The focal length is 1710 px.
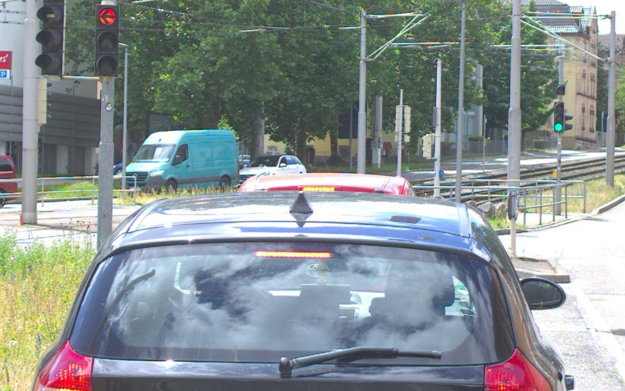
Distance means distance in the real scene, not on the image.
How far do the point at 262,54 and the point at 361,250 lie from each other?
67055 mm

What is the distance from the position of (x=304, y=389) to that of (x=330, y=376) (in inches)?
3.7

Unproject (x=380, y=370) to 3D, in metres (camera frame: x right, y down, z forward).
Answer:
(0.18, 0.45, 4.44)

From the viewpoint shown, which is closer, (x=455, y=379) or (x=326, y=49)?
(x=455, y=379)

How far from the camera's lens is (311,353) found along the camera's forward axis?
15.5 feet

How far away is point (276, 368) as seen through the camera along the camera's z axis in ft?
13.9

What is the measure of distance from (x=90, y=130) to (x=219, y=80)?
36.0 feet

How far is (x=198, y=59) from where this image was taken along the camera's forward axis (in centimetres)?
7127

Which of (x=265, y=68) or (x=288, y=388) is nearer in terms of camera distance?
(x=288, y=388)

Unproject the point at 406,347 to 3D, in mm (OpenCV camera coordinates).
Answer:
(276, 442, 5006)

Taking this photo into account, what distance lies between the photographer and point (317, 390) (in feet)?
14.1

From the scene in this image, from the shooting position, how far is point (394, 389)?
4351mm

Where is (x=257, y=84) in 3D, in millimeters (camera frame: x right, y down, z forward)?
(-2337, -4658, 72243)

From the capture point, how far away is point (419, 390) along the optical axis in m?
4.43

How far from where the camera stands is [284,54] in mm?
74559

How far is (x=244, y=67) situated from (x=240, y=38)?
135 cm

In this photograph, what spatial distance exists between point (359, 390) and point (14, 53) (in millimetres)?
65798

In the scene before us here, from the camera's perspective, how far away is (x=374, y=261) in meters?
4.68

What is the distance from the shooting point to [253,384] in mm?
4330

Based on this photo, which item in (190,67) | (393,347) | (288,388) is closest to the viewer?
(288,388)

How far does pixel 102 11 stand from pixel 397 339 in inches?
2734

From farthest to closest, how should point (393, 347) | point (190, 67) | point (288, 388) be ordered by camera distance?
point (190, 67) → point (393, 347) → point (288, 388)

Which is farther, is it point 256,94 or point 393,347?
point 256,94
